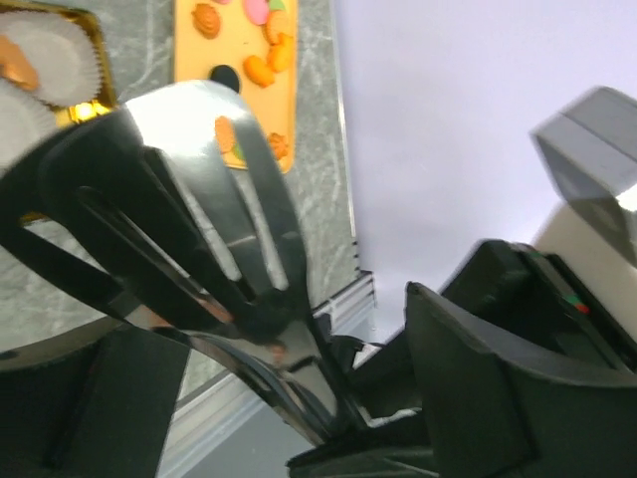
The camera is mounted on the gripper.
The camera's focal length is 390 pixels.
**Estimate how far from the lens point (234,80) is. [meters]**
0.531 m

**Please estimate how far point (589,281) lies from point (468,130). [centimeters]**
62.4 cm

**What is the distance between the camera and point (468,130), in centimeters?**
69.5 cm

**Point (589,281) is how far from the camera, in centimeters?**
13.5 cm

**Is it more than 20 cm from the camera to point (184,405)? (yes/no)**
Yes

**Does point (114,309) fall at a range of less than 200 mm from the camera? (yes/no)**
Yes

